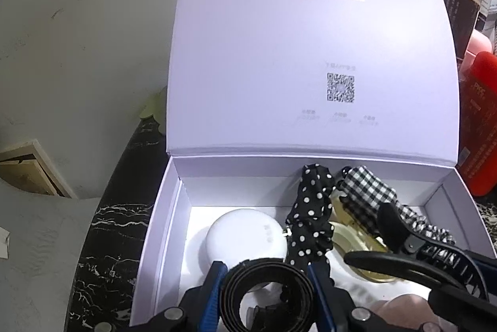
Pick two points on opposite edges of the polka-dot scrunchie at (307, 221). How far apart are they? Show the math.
Actual span ≈ 6.1 cm
Edges: (307, 265), (311, 165)
Span in pixels = √((311 − 307)² + (265 − 165)²) = 100 px
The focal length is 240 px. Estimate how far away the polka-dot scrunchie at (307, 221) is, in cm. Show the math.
Distance = focal length × actual span / span in pixels = 240 × 6.1 / 100 = 14.6 cm
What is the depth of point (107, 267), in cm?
15.8
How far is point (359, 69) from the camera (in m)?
0.14
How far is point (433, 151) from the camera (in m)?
0.15
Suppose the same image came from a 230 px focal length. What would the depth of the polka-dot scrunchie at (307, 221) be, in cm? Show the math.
Distance = focal length × actual span / span in pixels = 230 × 6.1 / 100 = 14.0 cm
